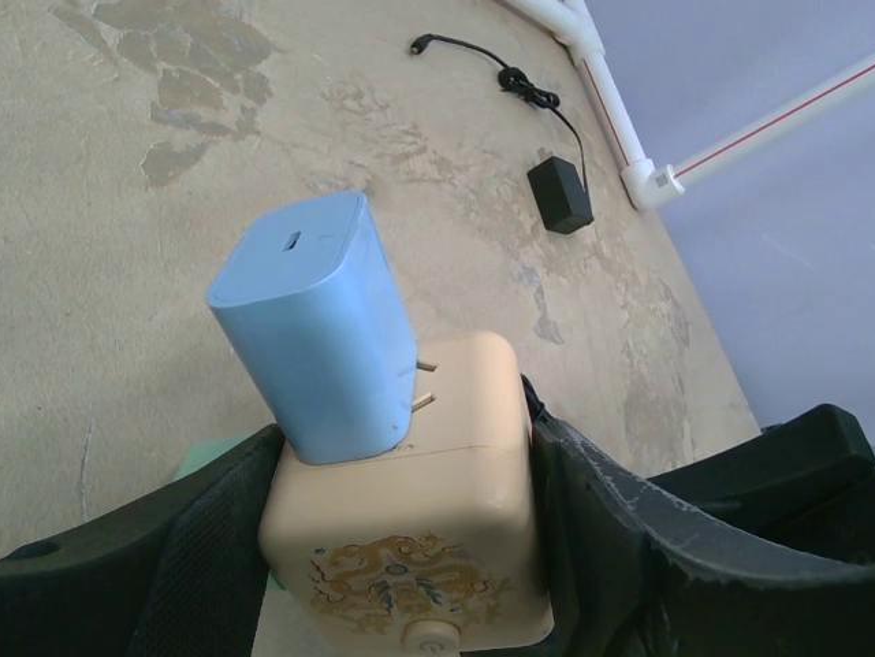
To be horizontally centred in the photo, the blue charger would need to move right.
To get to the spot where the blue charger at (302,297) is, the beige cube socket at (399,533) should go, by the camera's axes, 0.6 inches left, 1.7 inches up and 0.4 inches back.
